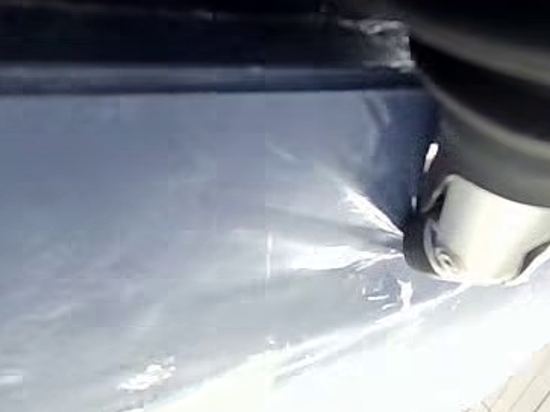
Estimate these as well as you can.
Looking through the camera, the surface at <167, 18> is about 8.3 cm away.
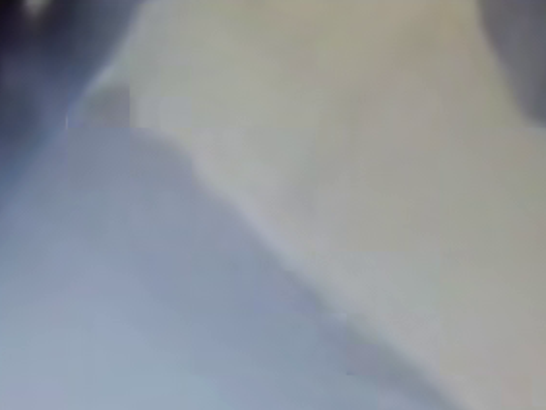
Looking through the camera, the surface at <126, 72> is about 7.2 cm away.
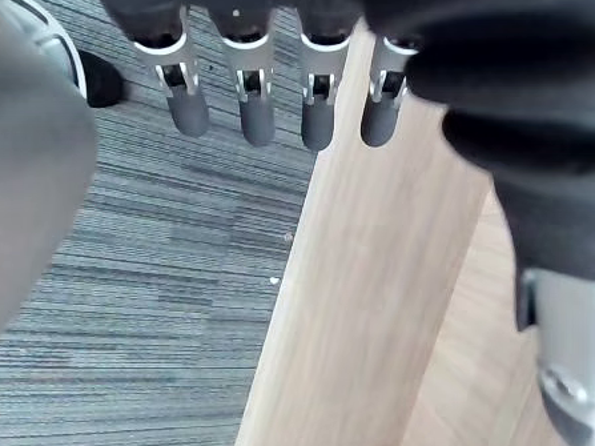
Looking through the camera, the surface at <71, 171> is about 17.7 cm away.
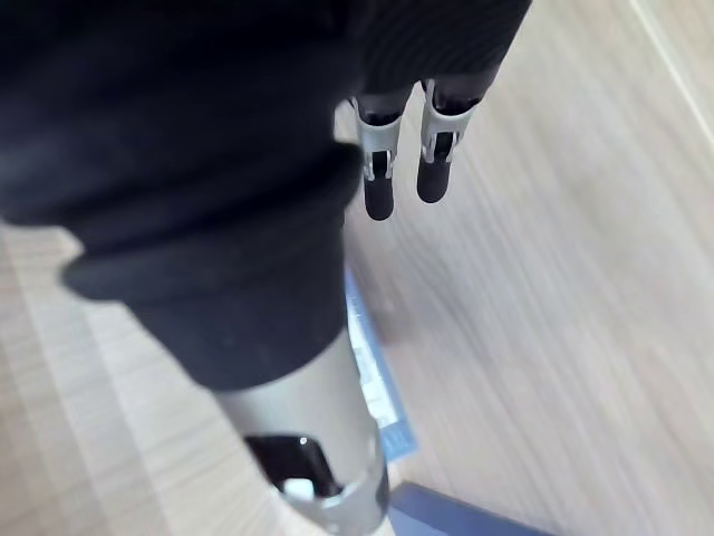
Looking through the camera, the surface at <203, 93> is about 3.7 cm away.
